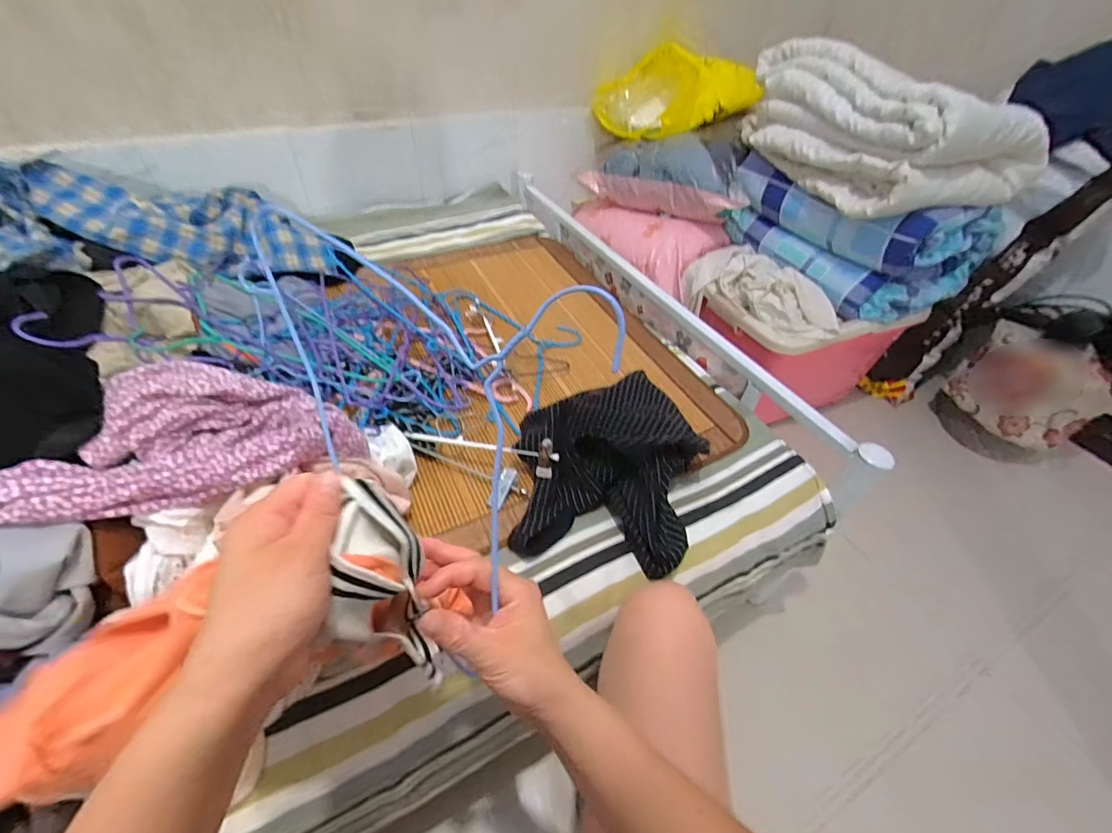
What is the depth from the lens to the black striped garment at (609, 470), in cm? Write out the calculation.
Edge pixels: (645, 373), (645, 575)
True size across the line of sight ≈ 29.0 cm
Size in pixels = 575 - 373 = 202 px
Focal length ≈ 470 px
Distance = focal length · true size / size in pixels = 470 · 29.0 / 202 = 67.5 cm
